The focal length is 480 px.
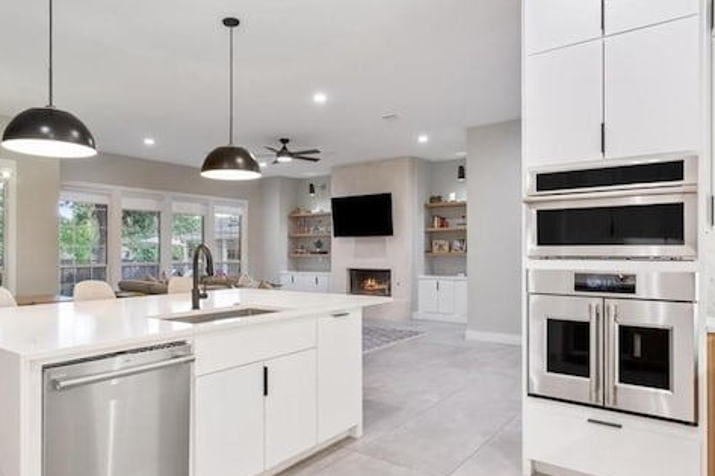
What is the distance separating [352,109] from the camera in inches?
231

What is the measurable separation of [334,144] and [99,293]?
472cm

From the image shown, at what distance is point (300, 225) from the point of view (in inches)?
437

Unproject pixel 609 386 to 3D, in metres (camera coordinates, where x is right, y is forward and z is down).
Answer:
(1.25, 2.49, 0.74)

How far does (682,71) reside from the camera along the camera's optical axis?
238cm

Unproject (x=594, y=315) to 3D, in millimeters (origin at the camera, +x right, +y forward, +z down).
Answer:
(1200, 2550, 397)

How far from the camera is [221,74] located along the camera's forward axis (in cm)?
462

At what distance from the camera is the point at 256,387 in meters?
2.41

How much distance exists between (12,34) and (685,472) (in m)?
5.10

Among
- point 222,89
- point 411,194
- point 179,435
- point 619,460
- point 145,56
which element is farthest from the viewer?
point 411,194

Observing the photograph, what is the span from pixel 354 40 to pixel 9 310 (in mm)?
3096

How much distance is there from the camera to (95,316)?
2.41 m

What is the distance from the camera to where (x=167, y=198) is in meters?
8.92

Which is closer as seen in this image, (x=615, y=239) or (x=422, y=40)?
(x=615, y=239)

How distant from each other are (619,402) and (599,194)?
3.43ft

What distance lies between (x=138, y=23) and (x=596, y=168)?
127 inches

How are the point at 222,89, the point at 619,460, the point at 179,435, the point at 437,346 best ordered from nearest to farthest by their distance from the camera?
1. the point at 179,435
2. the point at 619,460
3. the point at 222,89
4. the point at 437,346

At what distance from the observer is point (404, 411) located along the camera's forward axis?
3751 mm

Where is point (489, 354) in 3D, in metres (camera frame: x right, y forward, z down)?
(1.56, 5.87, 1.40)

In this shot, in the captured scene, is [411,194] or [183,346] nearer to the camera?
[183,346]

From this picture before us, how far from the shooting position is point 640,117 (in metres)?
2.48

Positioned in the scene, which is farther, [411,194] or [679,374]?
[411,194]

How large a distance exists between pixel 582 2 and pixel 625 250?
4.25 ft
